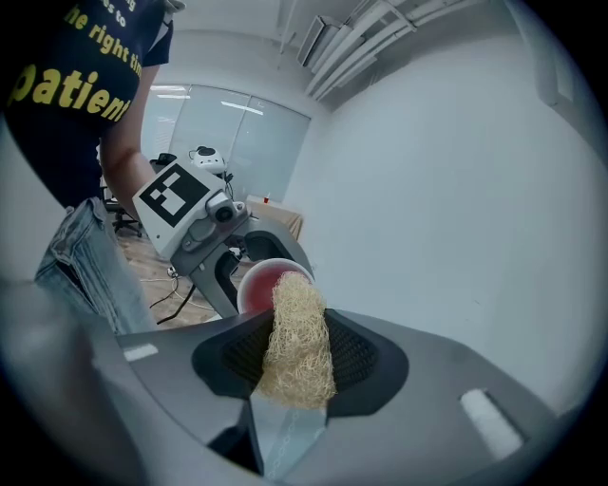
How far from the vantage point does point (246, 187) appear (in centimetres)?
234.4

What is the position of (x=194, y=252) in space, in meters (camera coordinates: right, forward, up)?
(-0.110, 0.125, -0.015)

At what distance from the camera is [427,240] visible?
0.567 m

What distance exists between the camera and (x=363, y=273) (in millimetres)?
925

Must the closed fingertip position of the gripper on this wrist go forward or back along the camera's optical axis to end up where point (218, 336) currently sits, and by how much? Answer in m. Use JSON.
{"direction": "back", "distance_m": 0.054}

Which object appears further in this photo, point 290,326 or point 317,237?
point 317,237

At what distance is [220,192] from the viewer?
13.1 cm

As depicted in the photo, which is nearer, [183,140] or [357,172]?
[357,172]

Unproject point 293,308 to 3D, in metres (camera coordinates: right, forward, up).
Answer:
(-0.007, 0.095, -0.051)

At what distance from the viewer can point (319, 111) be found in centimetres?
205.9

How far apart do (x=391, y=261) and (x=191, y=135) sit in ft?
10.155

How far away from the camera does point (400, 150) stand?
769 millimetres

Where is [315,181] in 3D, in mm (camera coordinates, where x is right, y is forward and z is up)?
(198, 2022, 827)

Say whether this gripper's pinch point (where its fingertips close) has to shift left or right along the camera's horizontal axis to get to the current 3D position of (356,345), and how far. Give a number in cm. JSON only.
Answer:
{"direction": "right", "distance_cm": 3.5}

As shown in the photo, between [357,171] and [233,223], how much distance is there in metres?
1.323

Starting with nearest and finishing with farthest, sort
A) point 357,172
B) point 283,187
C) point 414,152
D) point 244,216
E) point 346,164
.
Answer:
point 244,216
point 414,152
point 357,172
point 346,164
point 283,187

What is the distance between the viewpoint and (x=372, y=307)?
2.560 ft

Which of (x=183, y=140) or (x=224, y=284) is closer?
(x=224, y=284)

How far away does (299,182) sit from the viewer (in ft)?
7.974

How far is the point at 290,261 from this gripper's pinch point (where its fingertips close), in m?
0.043

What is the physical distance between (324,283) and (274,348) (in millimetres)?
1319

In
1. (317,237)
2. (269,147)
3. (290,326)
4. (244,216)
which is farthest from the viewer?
(269,147)

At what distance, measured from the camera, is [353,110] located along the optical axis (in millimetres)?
1372

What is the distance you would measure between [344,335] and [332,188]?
1.605 m

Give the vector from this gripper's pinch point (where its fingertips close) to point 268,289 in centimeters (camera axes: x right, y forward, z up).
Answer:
(-2.7, 2.9, 0.1)

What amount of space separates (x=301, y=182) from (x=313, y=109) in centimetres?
138.7
